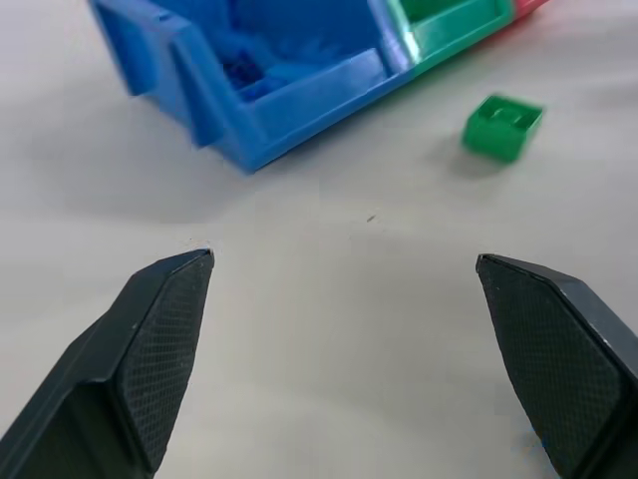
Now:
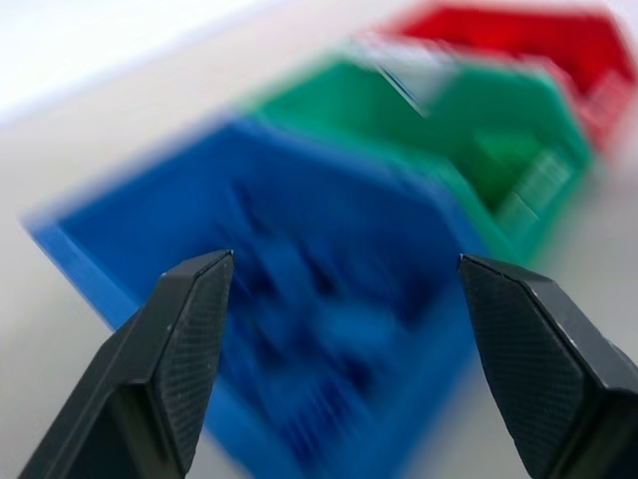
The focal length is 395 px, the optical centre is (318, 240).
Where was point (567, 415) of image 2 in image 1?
on the gripper
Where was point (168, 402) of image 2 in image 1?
on the gripper
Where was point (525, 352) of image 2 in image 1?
on the gripper
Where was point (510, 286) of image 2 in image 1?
on the gripper
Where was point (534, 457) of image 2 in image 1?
on the gripper
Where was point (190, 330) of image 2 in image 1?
on the gripper
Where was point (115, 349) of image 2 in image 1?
on the gripper
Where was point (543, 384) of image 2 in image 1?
on the gripper
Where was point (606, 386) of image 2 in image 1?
on the gripper
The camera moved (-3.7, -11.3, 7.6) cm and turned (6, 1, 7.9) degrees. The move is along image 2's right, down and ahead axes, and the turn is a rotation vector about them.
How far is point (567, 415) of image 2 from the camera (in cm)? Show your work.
In image 1: it moves with the camera, so can't triangulate
Estimated depth ≈ 6.0 cm
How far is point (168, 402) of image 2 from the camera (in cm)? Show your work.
In image 1: it moves with the camera, so can't triangulate
Estimated depth ≈ 6.2 cm
